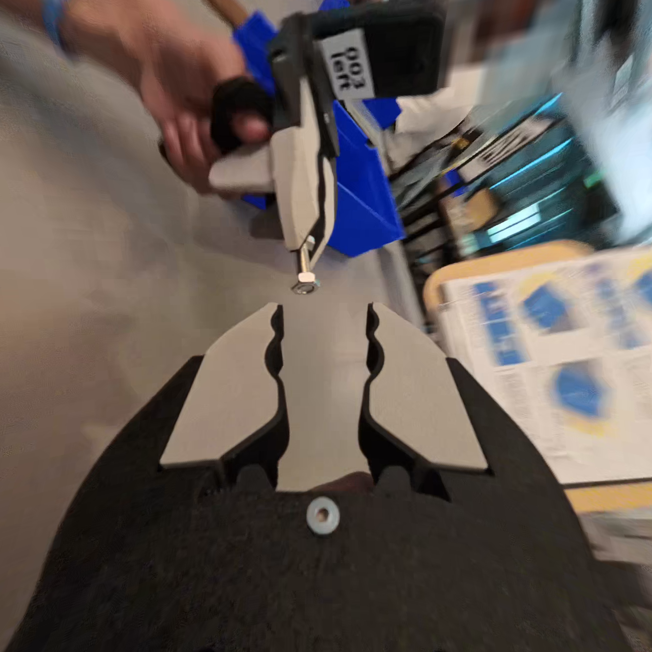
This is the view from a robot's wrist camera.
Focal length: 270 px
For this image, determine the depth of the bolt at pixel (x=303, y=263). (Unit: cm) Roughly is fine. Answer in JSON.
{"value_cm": 14}
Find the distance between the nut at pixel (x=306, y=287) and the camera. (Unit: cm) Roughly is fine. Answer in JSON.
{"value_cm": 14}
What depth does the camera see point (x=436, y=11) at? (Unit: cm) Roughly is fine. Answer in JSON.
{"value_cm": 15}
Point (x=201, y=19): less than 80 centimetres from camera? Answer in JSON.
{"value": true}
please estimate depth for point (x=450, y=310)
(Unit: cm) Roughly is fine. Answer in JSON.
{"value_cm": 39}
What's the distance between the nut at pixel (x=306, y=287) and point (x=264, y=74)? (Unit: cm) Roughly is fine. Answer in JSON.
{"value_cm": 42}
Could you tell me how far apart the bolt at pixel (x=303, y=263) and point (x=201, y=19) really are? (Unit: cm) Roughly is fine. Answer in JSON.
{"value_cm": 55}
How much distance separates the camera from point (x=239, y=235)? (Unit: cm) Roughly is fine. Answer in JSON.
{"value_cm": 32}
